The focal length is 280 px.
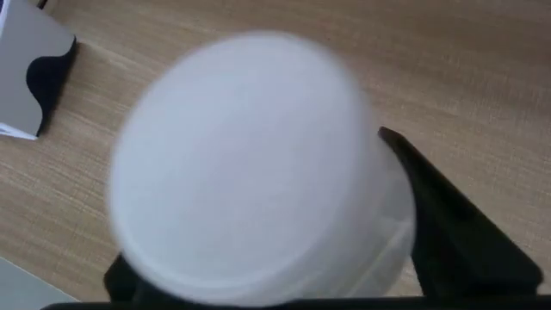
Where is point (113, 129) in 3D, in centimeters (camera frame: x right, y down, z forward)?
(-15.1, -2.3, 26.0)

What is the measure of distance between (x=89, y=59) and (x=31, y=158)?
0.109m

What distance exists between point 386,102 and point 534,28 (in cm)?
14.8

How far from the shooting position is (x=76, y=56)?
11.13 inches

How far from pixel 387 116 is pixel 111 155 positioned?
247 millimetres

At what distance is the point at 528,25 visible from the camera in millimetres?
249

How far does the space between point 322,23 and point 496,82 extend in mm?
160

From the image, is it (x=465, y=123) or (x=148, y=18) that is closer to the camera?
(x=465, y=123)

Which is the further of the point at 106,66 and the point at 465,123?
the point at 106,66

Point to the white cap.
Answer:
(250, 164)

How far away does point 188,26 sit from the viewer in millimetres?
283

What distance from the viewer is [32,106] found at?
0.244 meters

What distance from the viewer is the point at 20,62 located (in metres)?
0.229

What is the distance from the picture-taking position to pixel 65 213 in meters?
0.243

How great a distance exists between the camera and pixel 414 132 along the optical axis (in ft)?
0.764

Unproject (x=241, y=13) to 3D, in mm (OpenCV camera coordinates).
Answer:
(-34, -142, 281)

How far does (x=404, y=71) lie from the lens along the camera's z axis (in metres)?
0.248
